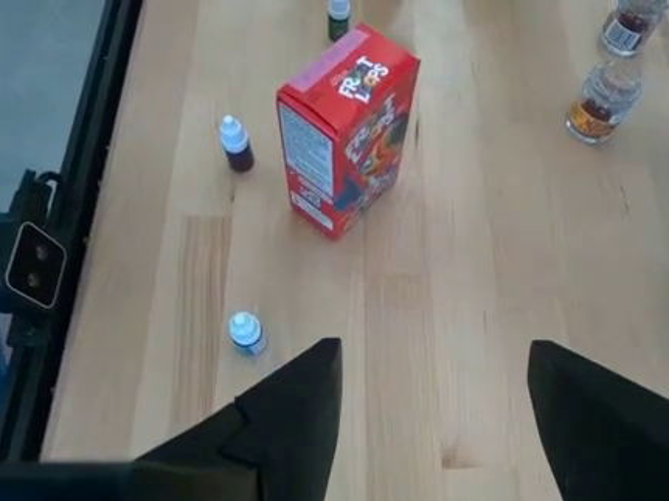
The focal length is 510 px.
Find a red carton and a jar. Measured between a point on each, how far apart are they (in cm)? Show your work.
Red carton: at (345, 101), depth ≈ 25.7 cm
Jar: at (610, 87), depth ≈ 37.0 cm
Offset across the image ≈ 19.2 cm
Depth offset = 37.0 − 25.7 = 11.3 cm
Total distance = √(offset across the image² + depth offset²) = √(19.2² + 11.3²) = 22.3 cm
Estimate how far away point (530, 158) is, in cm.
40.6
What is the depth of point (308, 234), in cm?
36.2
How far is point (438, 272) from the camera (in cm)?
36.0
